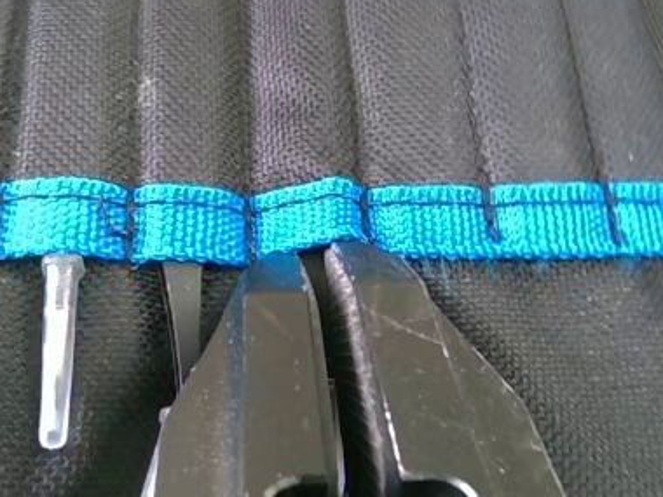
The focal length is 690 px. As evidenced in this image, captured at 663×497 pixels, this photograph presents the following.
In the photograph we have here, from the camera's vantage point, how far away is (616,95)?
0.12m

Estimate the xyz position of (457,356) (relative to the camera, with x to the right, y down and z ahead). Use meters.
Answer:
(0.012, 0.011, 0.070)

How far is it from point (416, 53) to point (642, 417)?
6.4cm

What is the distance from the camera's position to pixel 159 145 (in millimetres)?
102

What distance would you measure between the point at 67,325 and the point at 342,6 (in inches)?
2.75

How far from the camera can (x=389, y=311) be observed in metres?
0.07

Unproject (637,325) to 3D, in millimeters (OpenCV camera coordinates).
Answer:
(43, 11, 104)

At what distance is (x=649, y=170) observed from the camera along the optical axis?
0.11 metres

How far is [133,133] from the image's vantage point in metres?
0.10

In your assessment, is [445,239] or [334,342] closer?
[334,342]

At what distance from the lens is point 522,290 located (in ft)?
0.34

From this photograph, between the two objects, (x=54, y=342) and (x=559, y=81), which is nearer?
(x=54, y=342)

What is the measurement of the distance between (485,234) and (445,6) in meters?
0.04

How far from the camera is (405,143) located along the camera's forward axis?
10.9 centimetres

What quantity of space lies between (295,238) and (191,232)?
0.049ft

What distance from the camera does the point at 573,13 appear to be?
0.12 m
